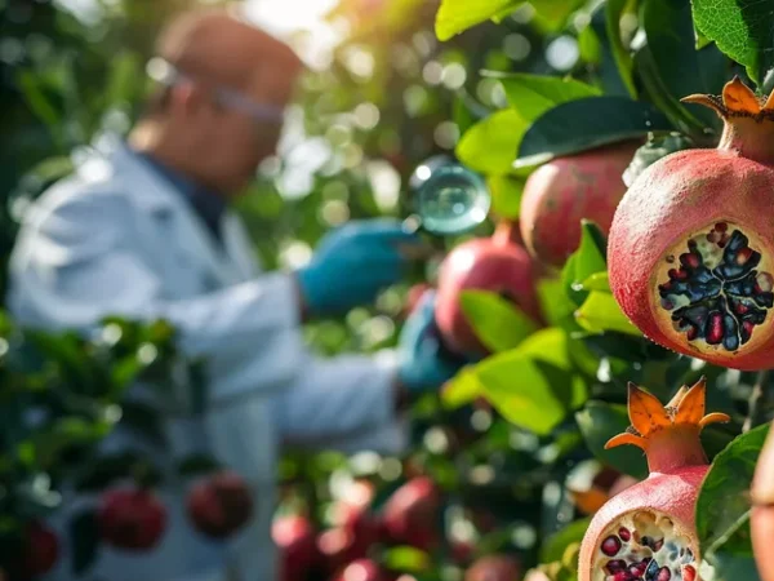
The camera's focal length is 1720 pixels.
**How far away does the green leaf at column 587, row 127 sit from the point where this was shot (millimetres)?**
812 mm, roughly.

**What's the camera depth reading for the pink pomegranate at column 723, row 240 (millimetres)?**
The camera is 704 mm from the pink pomegranate at column 723, row 240.

